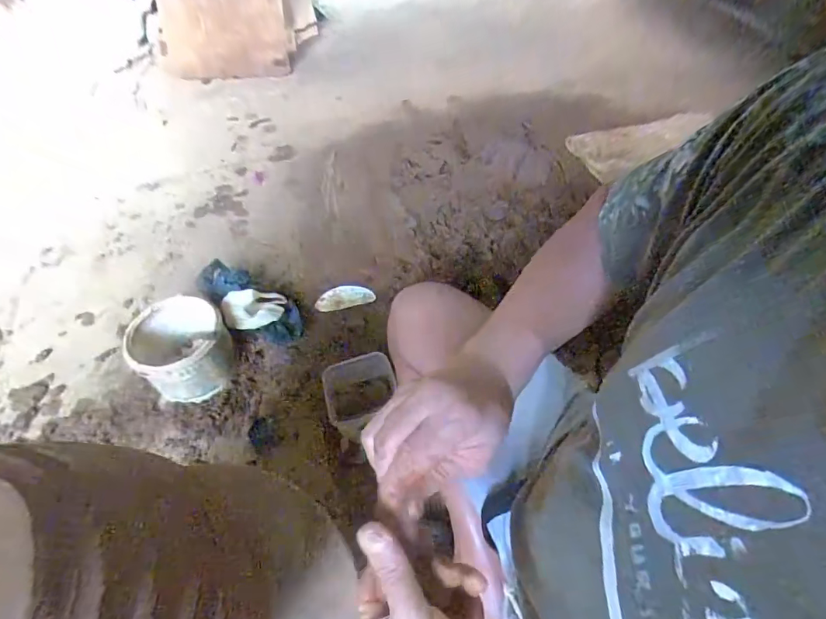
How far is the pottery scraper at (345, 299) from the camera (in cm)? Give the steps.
Endpoints: (314, 305), (373, 292)
Physical size ≈ 14.6 cm
Size in the image = sqrt((373 - 314)^2 + (305 - 292)^2) = 60 px
Focal length ≈ 450 px
Depth = focal length * physical size / size in the image = 450 * 14.6 / 60 = 109.5 cm
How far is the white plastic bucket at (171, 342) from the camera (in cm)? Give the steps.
Endpoints: (122, 348), (233, 348)
Physical size ≈ 23.0 cm
Size in the image = 233 - 122 = 111 px
Depth = focal length * physical size / size in the image = 450 * 23.0 / 111 = 93.2 cm
